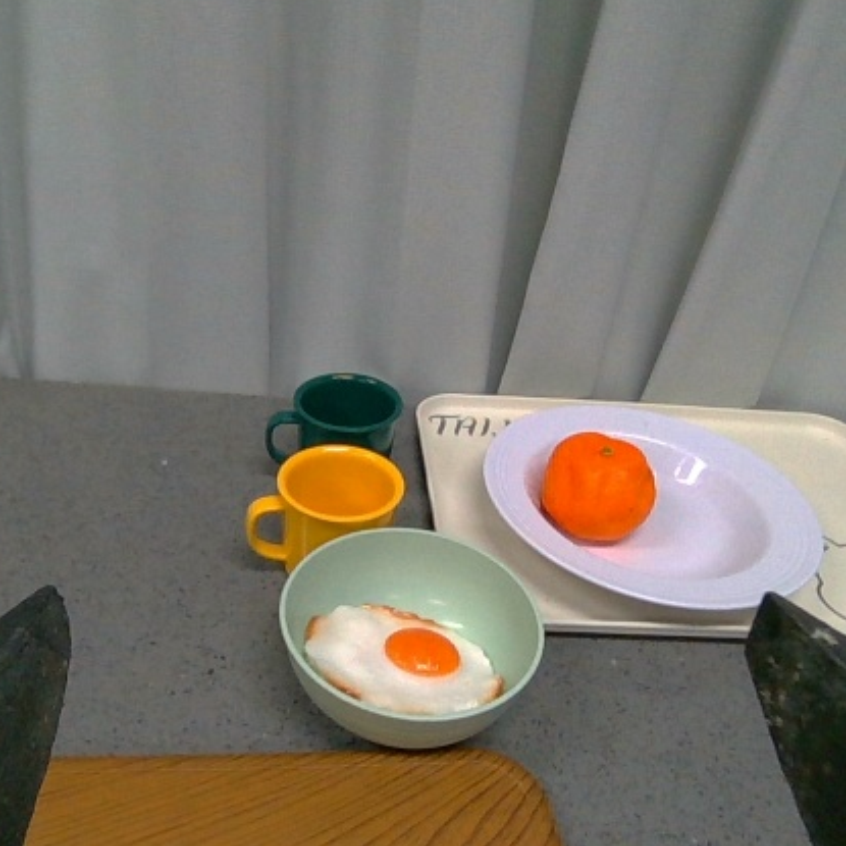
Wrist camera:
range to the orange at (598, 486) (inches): 20.8
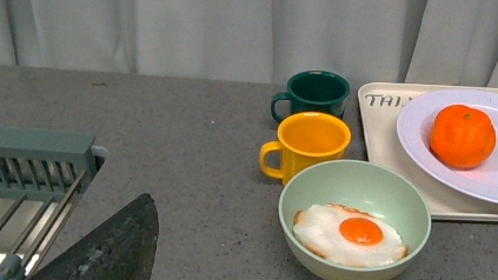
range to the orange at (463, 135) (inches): 20.8
